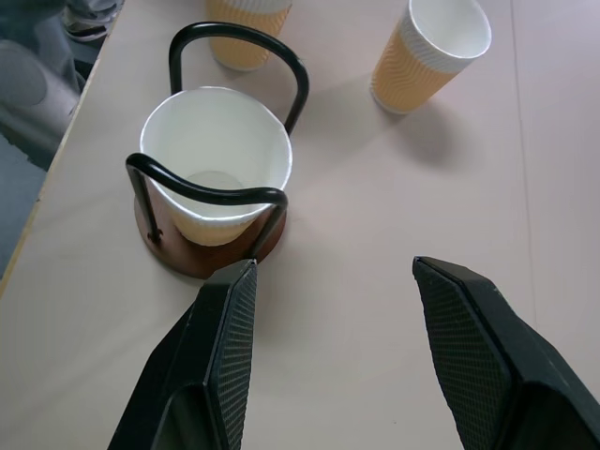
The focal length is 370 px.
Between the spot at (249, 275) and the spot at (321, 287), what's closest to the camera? spot at (249, 275)
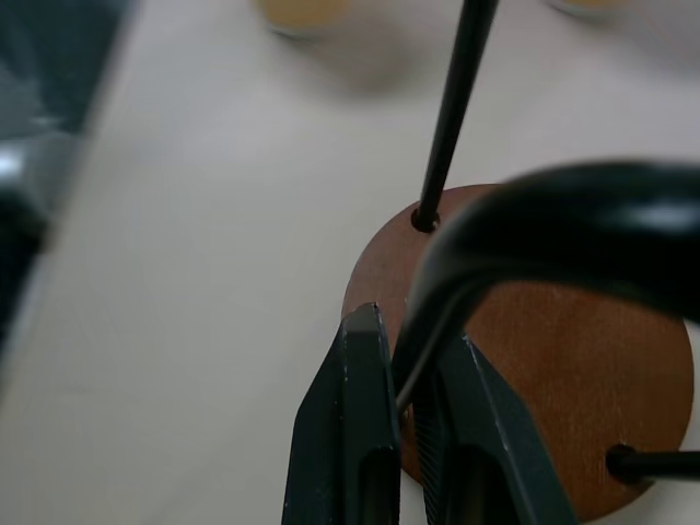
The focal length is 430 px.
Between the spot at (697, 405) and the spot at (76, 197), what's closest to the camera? spot at (697, 405)
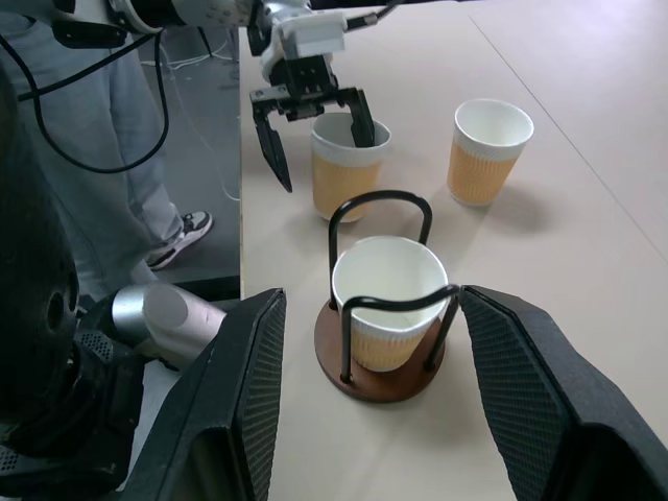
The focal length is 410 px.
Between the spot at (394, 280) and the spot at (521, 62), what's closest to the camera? spot at (394, 280)
